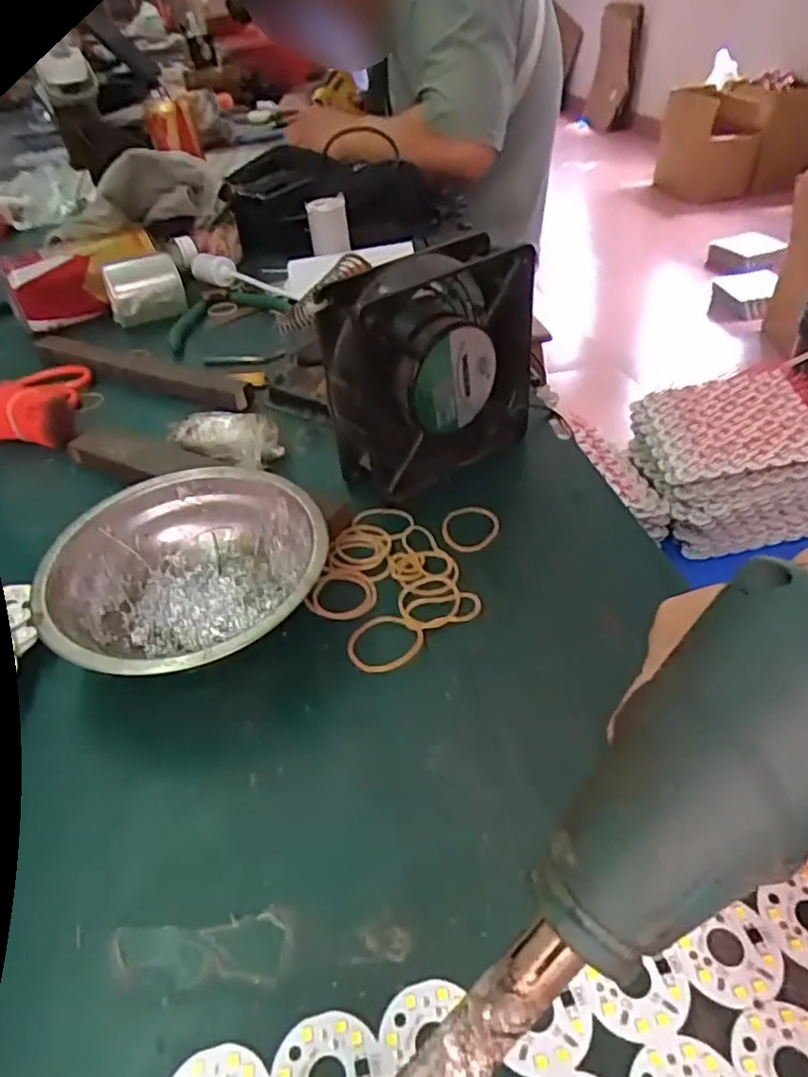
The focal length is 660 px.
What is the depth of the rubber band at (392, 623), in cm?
30.2
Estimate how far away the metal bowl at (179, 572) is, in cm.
31.2
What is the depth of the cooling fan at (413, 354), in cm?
37.9
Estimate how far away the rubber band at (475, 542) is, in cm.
36.1
